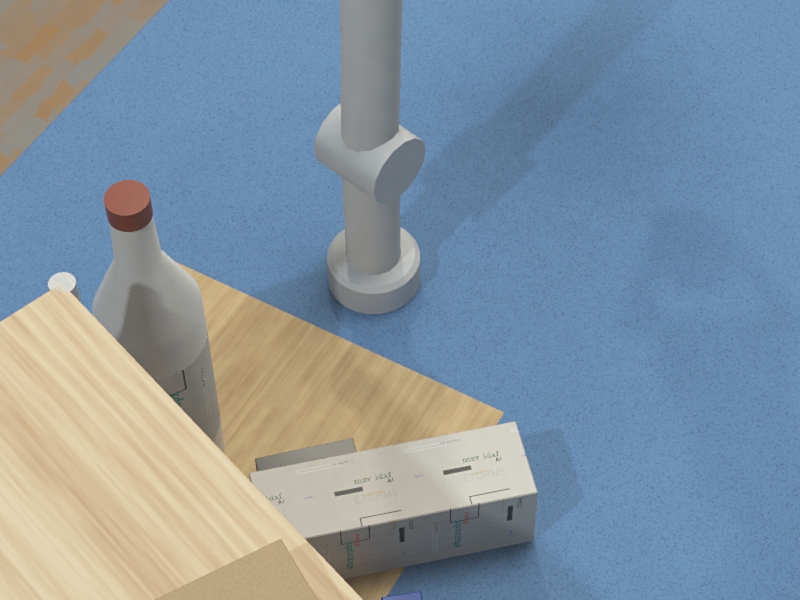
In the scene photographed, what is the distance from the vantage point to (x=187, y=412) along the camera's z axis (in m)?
1.412

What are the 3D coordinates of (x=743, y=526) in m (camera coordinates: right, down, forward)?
(0.255, 0.168, 1.464)

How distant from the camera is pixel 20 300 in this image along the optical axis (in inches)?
62.94

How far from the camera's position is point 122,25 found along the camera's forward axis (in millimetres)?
2919

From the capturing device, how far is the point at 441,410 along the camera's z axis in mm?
1529

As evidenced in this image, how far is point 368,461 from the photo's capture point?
1.420m

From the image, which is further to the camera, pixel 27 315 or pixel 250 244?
pixel 250 244

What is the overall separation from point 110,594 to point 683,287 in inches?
26.13

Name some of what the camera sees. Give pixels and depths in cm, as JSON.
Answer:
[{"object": "box", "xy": [409, 500], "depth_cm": 140.0}]

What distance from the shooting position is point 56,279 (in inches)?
48.17

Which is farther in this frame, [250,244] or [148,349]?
[250,244]

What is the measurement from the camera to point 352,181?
1469mm

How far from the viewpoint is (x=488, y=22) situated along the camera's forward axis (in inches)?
70.16

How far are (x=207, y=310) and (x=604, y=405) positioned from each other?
0.328 metres

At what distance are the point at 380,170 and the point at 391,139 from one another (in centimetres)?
2.5

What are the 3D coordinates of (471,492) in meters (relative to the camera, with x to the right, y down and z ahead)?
(0.051, 0.137, 1.404)

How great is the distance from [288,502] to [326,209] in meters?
0.335
